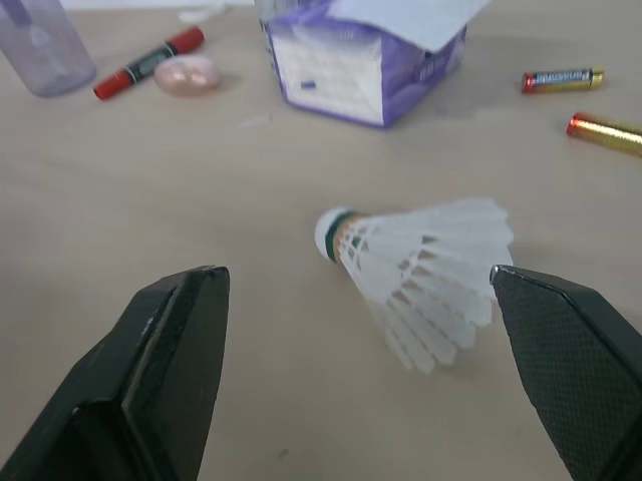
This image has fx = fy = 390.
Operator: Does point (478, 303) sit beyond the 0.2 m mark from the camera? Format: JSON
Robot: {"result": false}
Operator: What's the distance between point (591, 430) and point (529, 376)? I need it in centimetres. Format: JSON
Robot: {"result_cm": 2.0}
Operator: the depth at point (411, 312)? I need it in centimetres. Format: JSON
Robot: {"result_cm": 15.0}
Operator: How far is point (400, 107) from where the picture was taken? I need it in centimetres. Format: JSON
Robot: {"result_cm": 26.3}
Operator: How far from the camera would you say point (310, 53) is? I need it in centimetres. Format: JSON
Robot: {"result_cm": 25.6}
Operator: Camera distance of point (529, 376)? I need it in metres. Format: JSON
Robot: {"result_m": 0.085}
